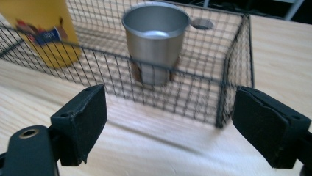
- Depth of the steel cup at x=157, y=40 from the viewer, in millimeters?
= 163
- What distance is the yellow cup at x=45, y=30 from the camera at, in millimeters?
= 200
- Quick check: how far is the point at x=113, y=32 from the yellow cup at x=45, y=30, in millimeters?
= 136
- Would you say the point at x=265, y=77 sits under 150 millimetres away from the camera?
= no
